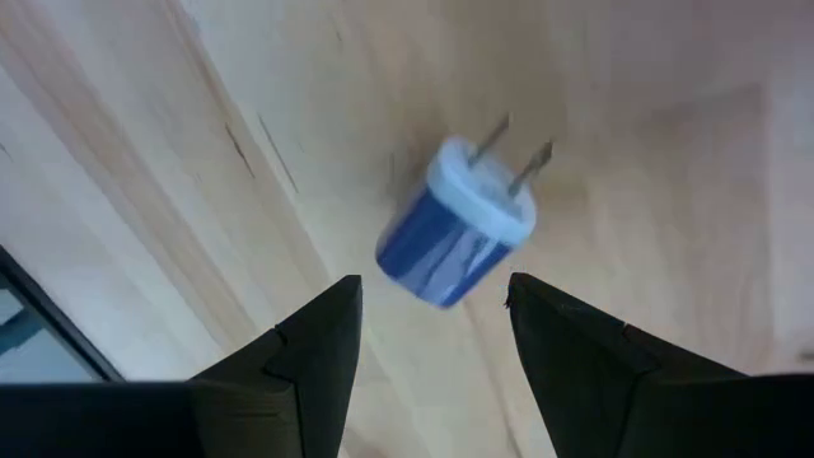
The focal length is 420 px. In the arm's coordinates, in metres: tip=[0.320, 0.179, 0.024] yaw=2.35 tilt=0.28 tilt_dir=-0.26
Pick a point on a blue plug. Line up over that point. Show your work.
Blue plug: at (457, 225)
Going straight down, the gripper lands at: (447, 296)
Offset right in the picture ~ 0.001 m
Offset up in the picture ~ 0.023 m
Picture right, in the arm's axes = (cos(yaw), sin(yaw)) = (cos(2.35), sin(2.35)) = (-0.703, 0.711)
Picture up, in the arm's axes = (-sin(yaw), cos(yaw)) = (-0.711, -0.703)
Move = offset right * picture right + offset up * picture up = 0.001 * (-0.703, 0.711) + 0.023 * (-0.711, -0.703) = (-0.017, -0.015) m
New position = tip + move = (0.320, 0.179) + (-0.017, -0.015) = (0.303, 0.164) m
Distance to move = sqrt((-0.017)**2 + (-0.015)**2) = 0.023 m
Lined up already (within 0.02 m)? 0.023 >= 0.02, so no
